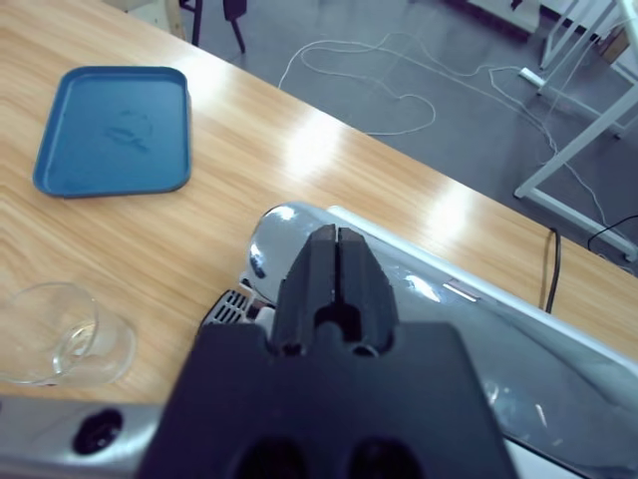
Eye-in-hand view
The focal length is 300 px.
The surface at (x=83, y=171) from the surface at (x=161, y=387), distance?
27.5 cm

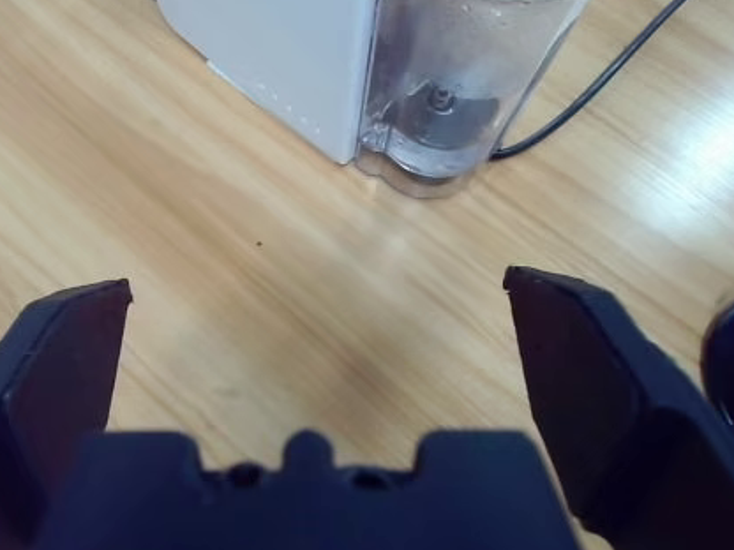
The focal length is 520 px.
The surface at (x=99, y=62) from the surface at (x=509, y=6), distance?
28.2 cm

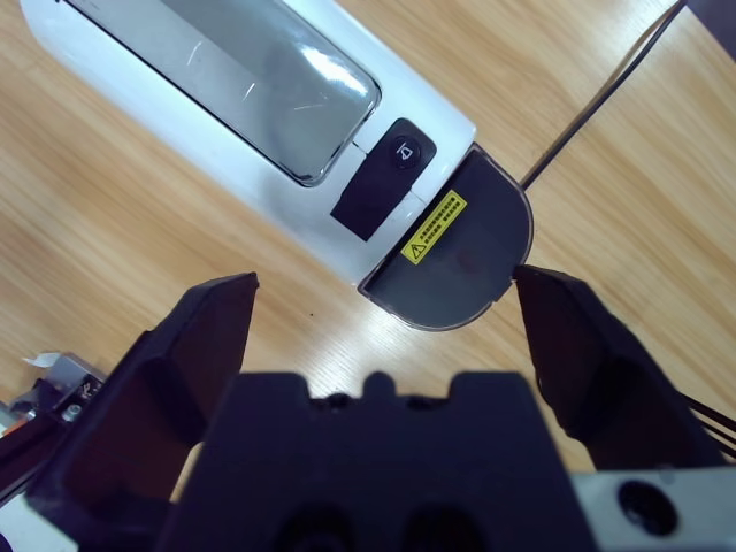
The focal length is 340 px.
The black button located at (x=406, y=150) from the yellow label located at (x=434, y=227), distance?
6.5 cm

